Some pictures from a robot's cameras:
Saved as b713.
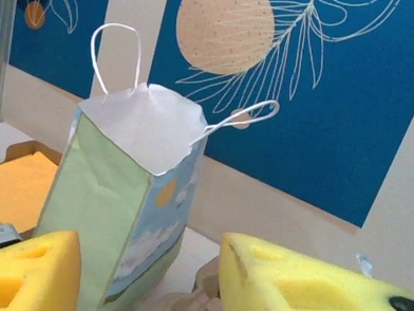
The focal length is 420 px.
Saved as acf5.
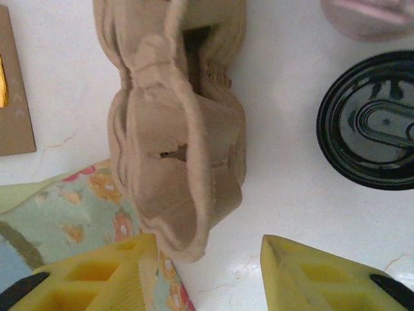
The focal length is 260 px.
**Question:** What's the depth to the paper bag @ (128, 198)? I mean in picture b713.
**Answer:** ~366 millimetres

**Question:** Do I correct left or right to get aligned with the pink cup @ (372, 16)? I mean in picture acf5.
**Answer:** Right

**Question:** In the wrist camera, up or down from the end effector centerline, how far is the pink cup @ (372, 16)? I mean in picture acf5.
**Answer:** Up: 78 millimetres

